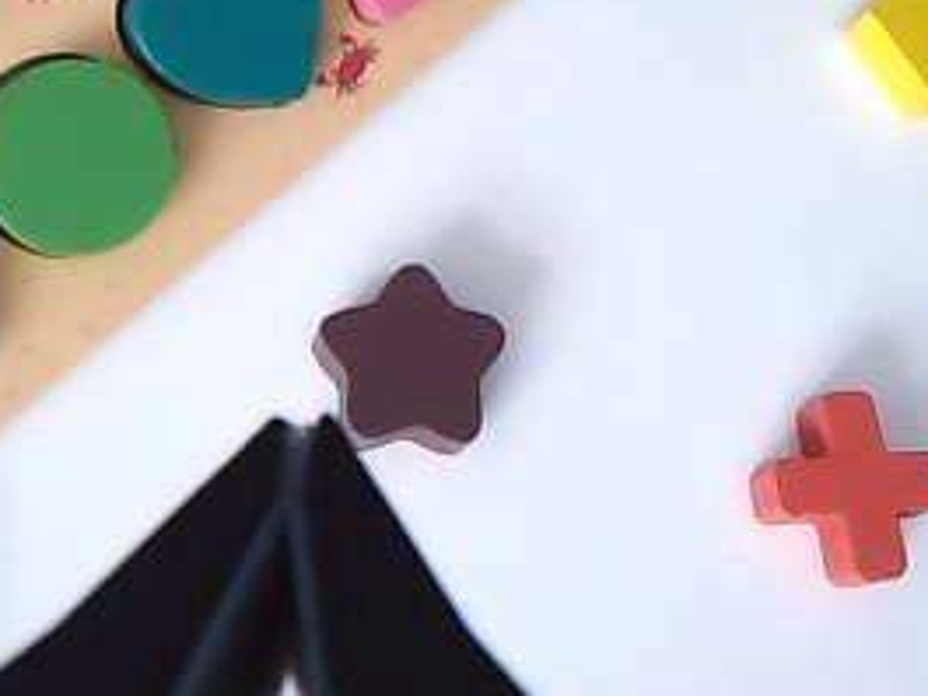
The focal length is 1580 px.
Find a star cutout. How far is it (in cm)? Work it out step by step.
Pixel: (407, 358)
Opposite edges: (371, 301), (468, 442)
Size in pixels = sqrt((468 - 371)**2 + (442 - 301)**2) = 171 px
True size ~ 2.9 cm
Distance from the camera = focal length * true size / size in pixels = 1580 * 2.9 / 171 = 26.8 cm
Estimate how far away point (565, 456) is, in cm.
28.3
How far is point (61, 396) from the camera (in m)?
0.266
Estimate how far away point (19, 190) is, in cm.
25.8
